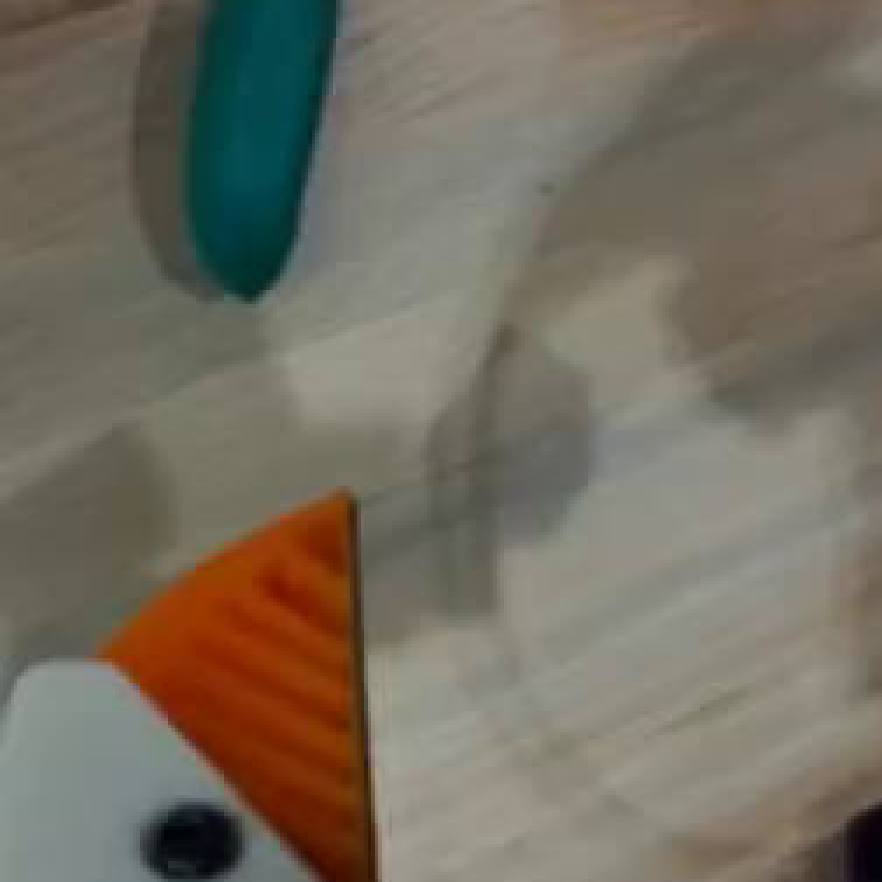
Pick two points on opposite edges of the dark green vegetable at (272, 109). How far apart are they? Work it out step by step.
True span ≈ 2.9 cm
Edges: (194, 95), (318, 118)
Span in pixels = sqrt((318 - 194)^2 + (118 - 95)^2) = 126 px
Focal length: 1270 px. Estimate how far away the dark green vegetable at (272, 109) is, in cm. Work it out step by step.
Distance = focal length * true span / span in pixels = 1270 * 2.9 / 126 = 29.2 cm
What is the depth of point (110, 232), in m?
0.32
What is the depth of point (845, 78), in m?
0.39
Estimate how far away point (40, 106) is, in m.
0.32
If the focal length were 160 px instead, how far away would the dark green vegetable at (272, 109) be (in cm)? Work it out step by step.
Distance = focal length * true span / span in pixels = 160 * 2.9 / 126 = 3.7 cm
